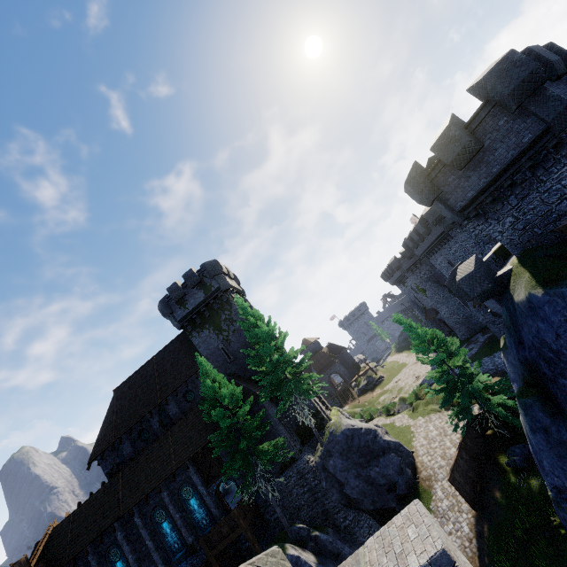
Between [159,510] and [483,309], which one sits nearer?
[159,510]

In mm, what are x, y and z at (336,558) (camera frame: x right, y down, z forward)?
(3434, 17920, 18469)

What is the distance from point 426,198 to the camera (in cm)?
1527

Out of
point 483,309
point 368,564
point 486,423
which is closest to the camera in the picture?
point 368,564

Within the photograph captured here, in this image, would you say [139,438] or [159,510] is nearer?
[159,510]

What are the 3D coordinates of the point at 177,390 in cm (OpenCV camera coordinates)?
(-1074, 1083, 2877)

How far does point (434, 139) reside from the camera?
1420cm

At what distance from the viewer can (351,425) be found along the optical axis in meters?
21.1

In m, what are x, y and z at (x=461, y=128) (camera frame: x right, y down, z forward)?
(8.10, -7.05, 12.93)

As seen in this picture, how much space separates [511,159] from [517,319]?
7320mm

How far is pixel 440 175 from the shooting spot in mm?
14711

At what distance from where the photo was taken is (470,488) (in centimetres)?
1719

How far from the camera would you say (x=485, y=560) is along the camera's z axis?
47.2ft

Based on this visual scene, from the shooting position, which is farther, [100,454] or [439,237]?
[439,237]

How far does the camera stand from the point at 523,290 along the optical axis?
12688 millimetres

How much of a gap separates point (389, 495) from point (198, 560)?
51.3 feet

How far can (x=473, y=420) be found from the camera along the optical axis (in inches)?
821

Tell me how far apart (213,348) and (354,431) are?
15504 millimetres

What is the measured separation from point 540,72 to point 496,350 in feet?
106

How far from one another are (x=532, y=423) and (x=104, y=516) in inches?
1273

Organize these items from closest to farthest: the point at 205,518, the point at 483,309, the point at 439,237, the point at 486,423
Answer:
the point at 486,423
the point at 205,518
the point at 439,237
the point at 483,309

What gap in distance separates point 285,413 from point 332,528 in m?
8.87

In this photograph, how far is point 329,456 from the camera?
65.6ft
